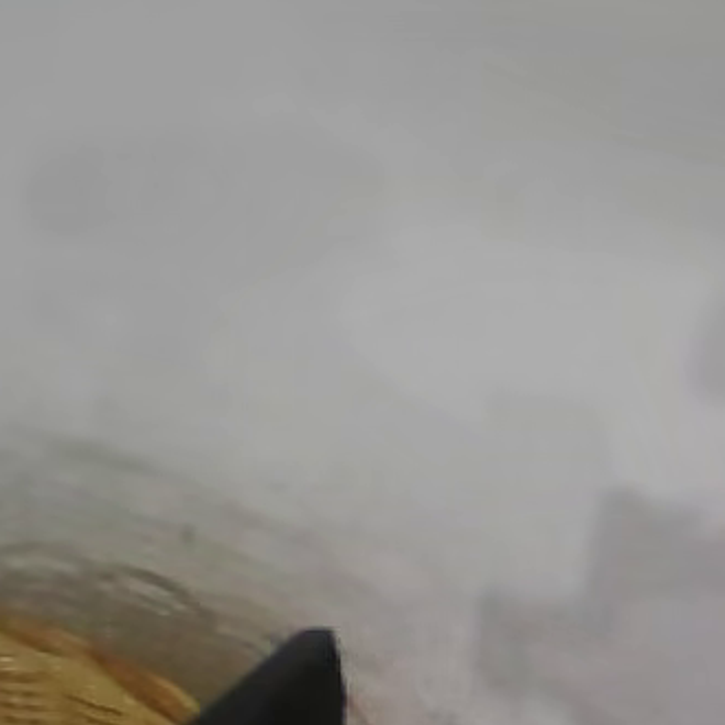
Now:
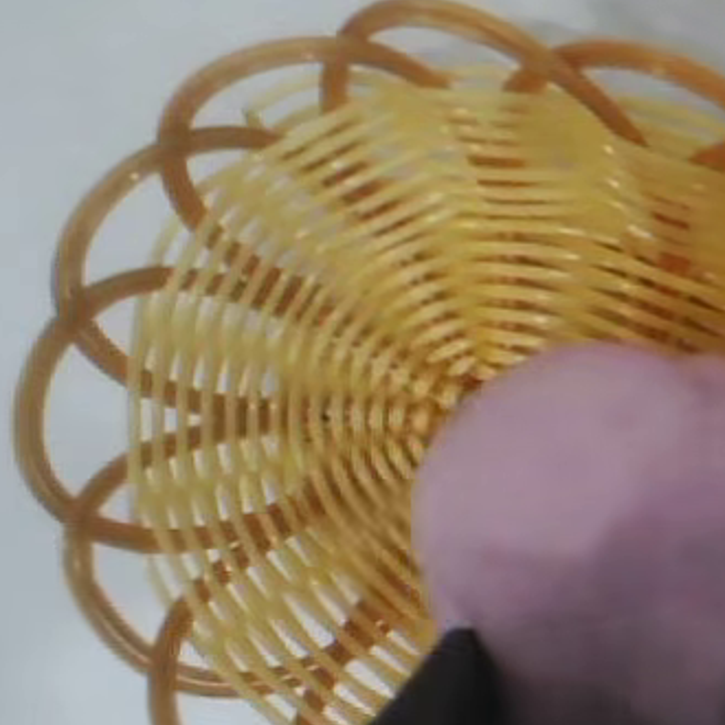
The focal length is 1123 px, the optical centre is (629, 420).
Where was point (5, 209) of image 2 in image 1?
out of view
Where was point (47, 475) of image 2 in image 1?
out of view
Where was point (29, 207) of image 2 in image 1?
out of view
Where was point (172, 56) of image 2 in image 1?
out of view
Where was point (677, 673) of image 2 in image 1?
out of view
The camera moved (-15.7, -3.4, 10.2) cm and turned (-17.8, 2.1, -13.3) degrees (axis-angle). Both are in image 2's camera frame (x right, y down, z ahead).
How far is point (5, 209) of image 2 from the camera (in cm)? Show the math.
Match in image 1: out of view, so can't triangulate
Depth ≈ 20.2 cm
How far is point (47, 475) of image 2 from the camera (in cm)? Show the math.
Match in image 1: out of view, so can't triangulate
Depth ≈ 20.5 cm
